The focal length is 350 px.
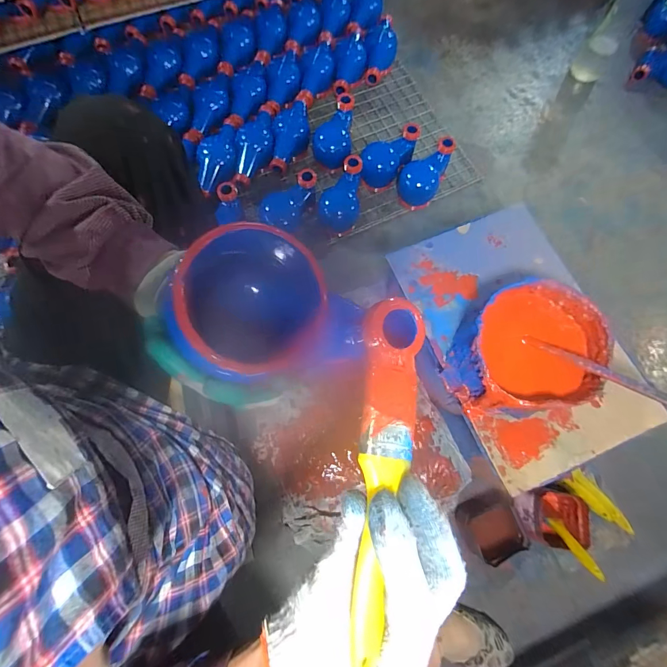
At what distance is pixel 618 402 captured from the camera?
487mm

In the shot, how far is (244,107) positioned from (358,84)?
31.0 centimetres

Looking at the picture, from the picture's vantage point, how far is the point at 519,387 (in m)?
0.459

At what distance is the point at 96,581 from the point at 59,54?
1221mm

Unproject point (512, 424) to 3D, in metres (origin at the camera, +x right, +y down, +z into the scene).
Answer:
(0.244, 0.125, 0.485)

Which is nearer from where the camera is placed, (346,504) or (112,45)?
(346,504)

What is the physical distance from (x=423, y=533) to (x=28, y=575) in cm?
19.2

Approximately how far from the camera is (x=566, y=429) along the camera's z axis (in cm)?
48.0

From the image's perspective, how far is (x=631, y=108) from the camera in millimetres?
950

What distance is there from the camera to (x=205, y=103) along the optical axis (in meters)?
0.849

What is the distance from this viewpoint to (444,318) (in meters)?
0.531

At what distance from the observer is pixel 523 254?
0.556 m

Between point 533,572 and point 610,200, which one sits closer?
point 533,572

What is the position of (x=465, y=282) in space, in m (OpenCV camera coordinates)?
(0.203, -0.079, 0.544)

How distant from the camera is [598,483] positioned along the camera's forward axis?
0.674 metres

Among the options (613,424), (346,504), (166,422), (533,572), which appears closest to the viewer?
(346,504)

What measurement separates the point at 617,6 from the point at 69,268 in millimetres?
1261

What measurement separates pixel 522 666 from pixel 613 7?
138.2 cm

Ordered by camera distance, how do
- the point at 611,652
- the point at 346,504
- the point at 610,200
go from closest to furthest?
the point at 346,504 < the point at 611,652 < the point at 610,200

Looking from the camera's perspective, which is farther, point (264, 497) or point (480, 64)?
point (480, 64)

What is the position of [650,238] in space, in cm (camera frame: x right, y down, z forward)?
(76.5, -22.8, 85.6)

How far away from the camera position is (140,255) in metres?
0.295

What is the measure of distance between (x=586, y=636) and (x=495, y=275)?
621mm
